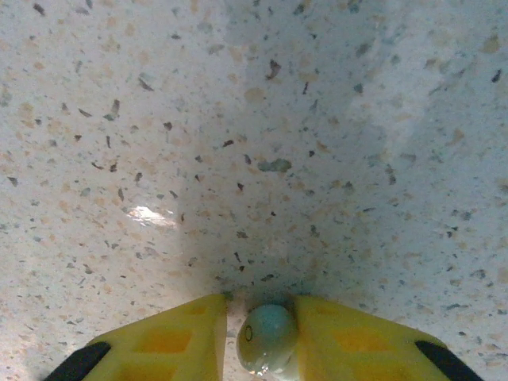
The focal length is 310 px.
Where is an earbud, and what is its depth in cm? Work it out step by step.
Location: (268, 340)
Opposite edges: (236, 342), (296, 342)
Size in the image = 296 - 236 = 60 px
Real size ≈ 1.7 cm
Distance = focal length * real size / size in the image = 310 * 1.7 / 60 = 8.8 cm
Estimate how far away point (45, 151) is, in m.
0.076
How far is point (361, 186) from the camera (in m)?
0.071
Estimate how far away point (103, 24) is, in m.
0.061
